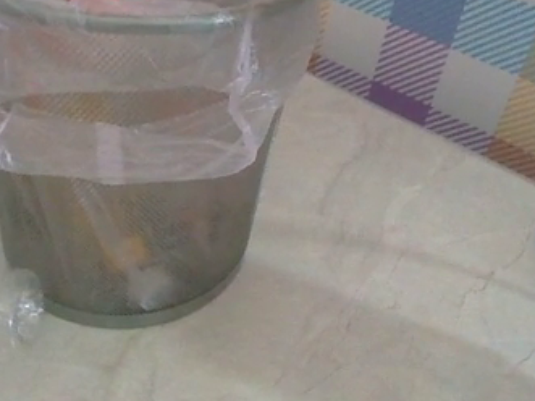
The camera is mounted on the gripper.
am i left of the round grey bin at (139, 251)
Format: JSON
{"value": false}
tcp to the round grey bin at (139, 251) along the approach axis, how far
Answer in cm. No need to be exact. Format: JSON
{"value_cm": 29}
